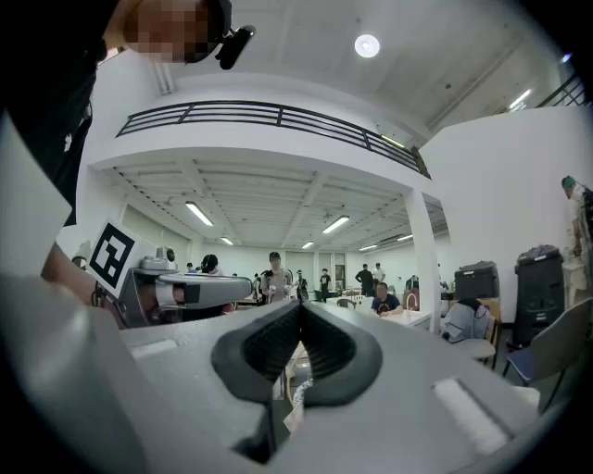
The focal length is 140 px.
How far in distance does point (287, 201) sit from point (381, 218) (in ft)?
7.181

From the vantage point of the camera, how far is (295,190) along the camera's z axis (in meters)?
2.369

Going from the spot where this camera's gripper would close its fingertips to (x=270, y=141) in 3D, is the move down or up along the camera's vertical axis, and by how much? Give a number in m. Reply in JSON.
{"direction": "up", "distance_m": 1.049}

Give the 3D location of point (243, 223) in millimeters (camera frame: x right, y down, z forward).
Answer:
(-1651, -257, 3862)

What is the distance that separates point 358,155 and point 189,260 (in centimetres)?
589.5

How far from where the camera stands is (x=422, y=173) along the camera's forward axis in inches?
92.41

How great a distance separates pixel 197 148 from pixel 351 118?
3176 millimetres

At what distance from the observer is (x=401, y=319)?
134.2 cm

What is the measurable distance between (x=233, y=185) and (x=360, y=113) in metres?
3.666

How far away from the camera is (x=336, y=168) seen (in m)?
1.553

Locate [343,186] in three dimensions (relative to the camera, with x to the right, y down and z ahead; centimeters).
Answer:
(74.7, -79.5, 228.8)

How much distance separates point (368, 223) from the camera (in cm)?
343.4

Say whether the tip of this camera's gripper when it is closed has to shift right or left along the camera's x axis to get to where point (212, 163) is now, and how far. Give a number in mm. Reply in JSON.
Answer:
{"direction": "left", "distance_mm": 1219}

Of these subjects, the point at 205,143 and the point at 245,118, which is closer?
the point at 205,143

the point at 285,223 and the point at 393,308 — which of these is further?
the point at 285,223

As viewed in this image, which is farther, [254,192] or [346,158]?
[254,192]

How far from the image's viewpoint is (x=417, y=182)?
1854 mm

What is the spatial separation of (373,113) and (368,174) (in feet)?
9.493

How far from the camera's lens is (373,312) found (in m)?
1.967

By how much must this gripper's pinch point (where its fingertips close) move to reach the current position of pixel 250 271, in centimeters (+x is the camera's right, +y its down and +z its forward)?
(-185.7, 143.3, 486.4)

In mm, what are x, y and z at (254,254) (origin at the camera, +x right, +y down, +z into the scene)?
(-1756, 836, 5152)

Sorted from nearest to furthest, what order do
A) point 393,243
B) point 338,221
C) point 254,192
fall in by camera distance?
point 254,192
point 338,221
point 393,243

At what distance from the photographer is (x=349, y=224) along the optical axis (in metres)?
4.040

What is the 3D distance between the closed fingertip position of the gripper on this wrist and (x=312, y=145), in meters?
1.724

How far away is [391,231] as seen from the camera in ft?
14.409

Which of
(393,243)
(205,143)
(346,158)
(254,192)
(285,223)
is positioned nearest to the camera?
(205,143)

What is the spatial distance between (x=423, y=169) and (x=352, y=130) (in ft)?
6.145
